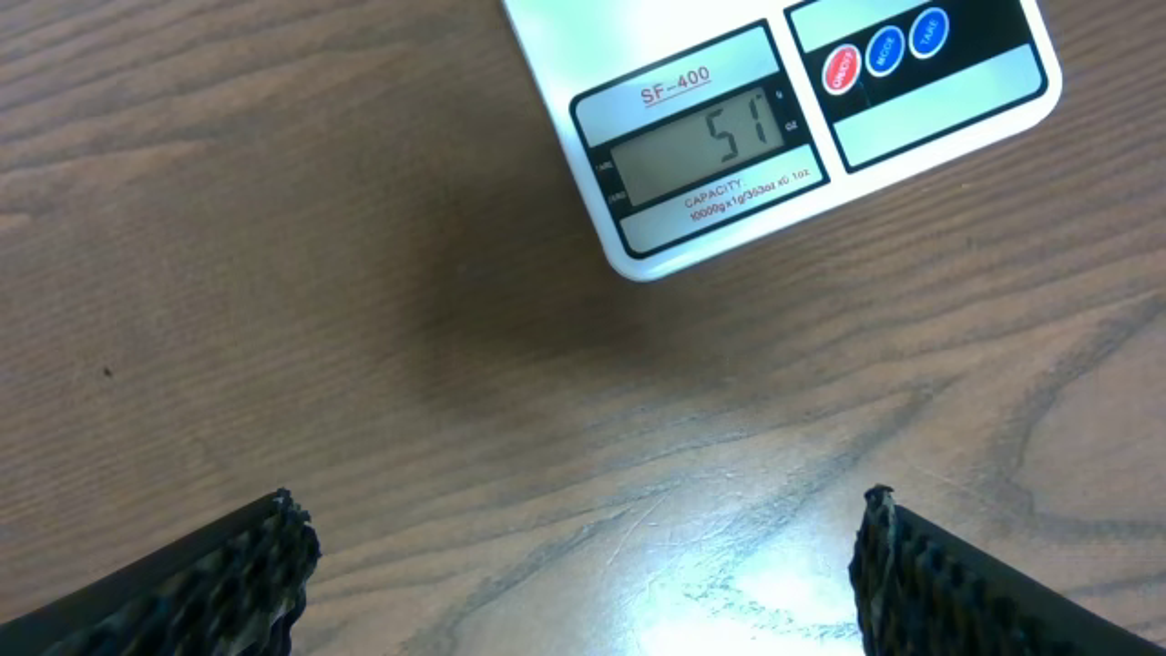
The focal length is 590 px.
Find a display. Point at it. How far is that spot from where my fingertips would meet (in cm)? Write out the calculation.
Where the fingertips would meet: at (578, 537), depth ≈ 9.5 cm
Display: at (726, 133), depth ≈ 18.4 cm
Ahead = object depth - fingertip depth = 18.4 - 9.5 = 8.9 cm
Right of the fingertips ≈ 4.5 cm
Down from the fingertips ≈ -9.4 cm
Straight-line distance = √(ahead² + right² + down²) = √(8.9² + 4.5² + (-9.4)²) = 13.7 cm
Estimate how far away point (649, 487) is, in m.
0.19
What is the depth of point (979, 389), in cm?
19.0
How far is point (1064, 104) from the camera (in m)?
0.20
